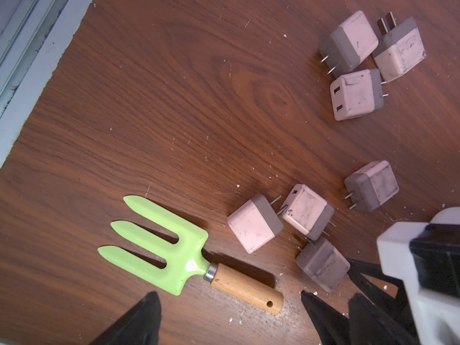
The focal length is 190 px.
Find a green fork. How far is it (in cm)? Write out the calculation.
Location: (186, 261)
Edges: (112, 222), (281, 309)
Apparent span = √((281 - 112)² + (309 - 222)²) = 190 px
Real span ≈ 19.1 cm
Distance from the camera = focal length · real span / apparent span = 190 · 19.1 / 190 = 19.1 cm
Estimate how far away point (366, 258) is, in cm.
25.3
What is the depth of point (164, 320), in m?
0.206
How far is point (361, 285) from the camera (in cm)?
21.1
